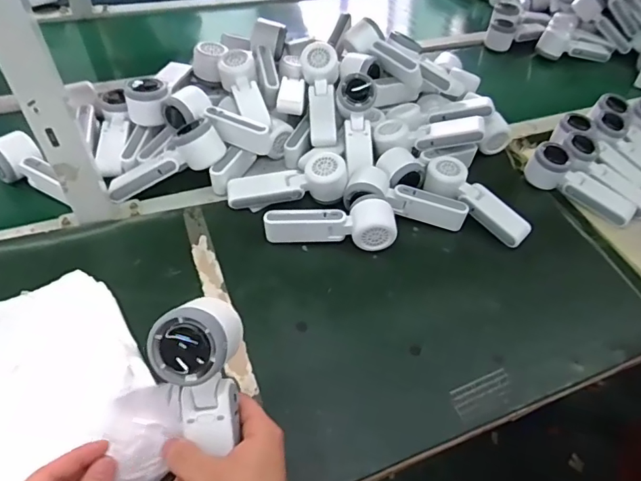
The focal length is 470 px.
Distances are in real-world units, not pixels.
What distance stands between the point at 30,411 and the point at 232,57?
0.556m

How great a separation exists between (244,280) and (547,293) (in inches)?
14.73

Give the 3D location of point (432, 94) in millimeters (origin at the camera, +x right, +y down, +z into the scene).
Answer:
(195, -252, 800)

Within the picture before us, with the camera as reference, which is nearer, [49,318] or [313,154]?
[49,318]

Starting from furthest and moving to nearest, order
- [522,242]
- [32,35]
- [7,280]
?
[522,242] > [7,280] > [32,35]

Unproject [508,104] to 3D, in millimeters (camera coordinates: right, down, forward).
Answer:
(447, -322, 1089)

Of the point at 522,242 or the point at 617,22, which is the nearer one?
the point at 522,242

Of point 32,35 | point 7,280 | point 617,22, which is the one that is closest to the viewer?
point 32,35

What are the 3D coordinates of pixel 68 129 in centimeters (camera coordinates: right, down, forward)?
(-27.7, -12.3, 53.9)

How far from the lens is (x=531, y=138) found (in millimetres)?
795

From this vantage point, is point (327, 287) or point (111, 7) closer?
point (327, 287)

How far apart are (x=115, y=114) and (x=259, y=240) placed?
33.6 centimetres

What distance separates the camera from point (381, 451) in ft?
1.482

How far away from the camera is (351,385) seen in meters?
0.501

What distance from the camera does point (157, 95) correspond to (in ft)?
2.299

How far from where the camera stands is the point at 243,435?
371 millimetres

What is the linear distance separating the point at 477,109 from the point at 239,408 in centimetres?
55.6

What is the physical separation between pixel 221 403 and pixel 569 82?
3.979ft

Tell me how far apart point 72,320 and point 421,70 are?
0.593m

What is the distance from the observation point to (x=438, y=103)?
0.770 meters

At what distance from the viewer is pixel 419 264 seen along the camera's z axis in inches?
24.26

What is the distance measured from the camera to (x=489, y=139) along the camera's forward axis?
72.2 cm

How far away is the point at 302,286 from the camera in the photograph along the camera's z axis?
1.883 ft
